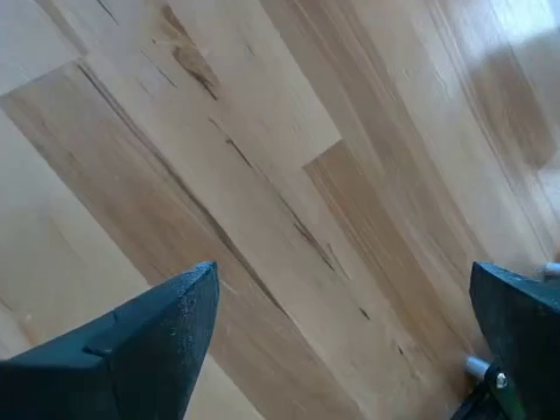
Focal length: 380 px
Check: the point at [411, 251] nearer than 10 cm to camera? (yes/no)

no

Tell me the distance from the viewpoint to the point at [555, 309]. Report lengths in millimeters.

around 70 mm

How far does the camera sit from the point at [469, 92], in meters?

around 0.254 m

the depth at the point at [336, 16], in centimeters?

around 22.1 cm

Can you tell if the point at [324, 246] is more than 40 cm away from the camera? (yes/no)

no

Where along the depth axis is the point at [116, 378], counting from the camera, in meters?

around 0.063 m

